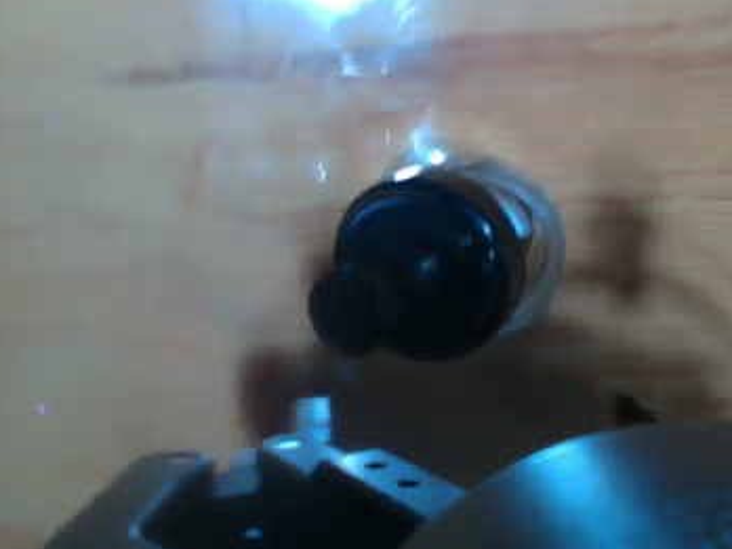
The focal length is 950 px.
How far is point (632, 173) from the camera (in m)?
0.42
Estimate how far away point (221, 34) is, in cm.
41.7
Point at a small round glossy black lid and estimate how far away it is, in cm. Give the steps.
Location: (411, 295)
Edge pixels: (405, 353), (416, 177)
Apparent size = sqrt((416 - 405)^2 + (353 - 177)^2) = 176 px
Physical size: about 5.7 cm
Distance from the camera = focal length * physical size / apparent size = 950 * 5.7 / 176 = 30.8 cm
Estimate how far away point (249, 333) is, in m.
0.43
